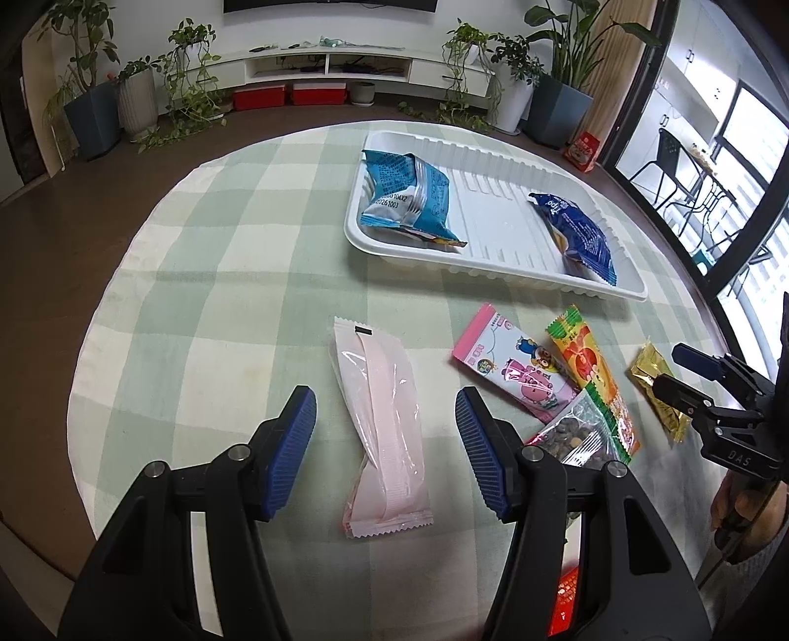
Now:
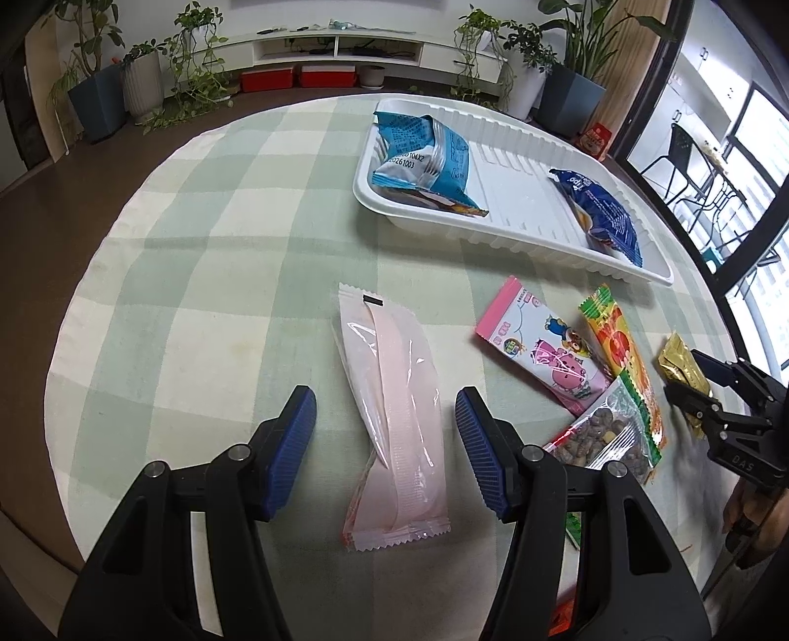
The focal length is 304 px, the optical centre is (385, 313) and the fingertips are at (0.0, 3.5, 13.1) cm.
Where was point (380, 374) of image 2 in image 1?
[370, 394]
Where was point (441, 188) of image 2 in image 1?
[423, 225]
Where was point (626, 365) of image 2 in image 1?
[592, 378]
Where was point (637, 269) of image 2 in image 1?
[609, 287]
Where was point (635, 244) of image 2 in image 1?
[609, 263]
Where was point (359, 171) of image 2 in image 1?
[349, 211]
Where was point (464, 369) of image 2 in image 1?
[442, 387]
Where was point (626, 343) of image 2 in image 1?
[593, 358]
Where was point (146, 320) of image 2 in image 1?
[164, 348]
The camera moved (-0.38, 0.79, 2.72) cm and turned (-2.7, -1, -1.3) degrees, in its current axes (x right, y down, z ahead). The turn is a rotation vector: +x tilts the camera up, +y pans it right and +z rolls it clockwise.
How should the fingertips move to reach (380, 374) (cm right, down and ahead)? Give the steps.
In image 1: (370, 394)
Lens distortion: small
With the camera's turn undone = (370, 394) rotated by (2.7, 1, 1.3) degrees = (374, 378)
Shift in x = 374 − 380 = -6 px, too small to triangulate
Depth ≈ 11.8 cm
Right of the camera = (x − centre x) × depth / focal length = (380 − 385) × 11.8 / 304 = -0.2 cm
Down from the camera = (y − centre y) × depth / focal length = (374 − 313) × 11.8 / 304 = 2.4 cm
Offset = (right, down, depth) − fingertips = (-0.2, 2.4, 11.8) − (0.0, 3.5, 13.1) = (-0.2, -1.1, -1.3) cm
Between the fingers? maybe
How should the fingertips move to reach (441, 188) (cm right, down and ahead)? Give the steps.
In image 1: (423, 225)
Lens distortion: too large to triangulate
Depth ≈ 19.1 cm
Right of the camera ≈ 3.8 cm
Down from the camera ≈ -8.4 cm
Offset = (right, down, depth) − fingertips = (3.8, -8.4, 19.1) − (0.0, 3.5, 13.1) = (3.8, -11.9, 6.0) cm
Between the fingers? no
